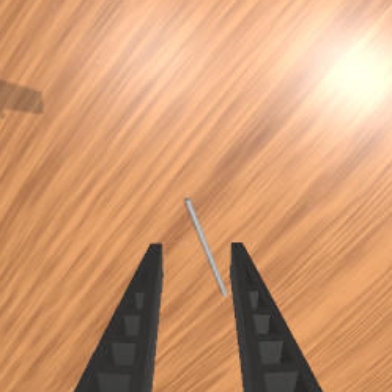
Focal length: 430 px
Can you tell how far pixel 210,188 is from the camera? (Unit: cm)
~24.5 centimetres
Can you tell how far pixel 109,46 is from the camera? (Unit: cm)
~20.2 centimetres
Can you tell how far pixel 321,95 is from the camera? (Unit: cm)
~22.8 centimetres
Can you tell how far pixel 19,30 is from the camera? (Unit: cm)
~19.1 centimetres
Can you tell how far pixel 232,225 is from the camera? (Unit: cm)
~25.9 centimetres
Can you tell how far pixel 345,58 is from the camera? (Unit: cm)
~22.0 centimetres
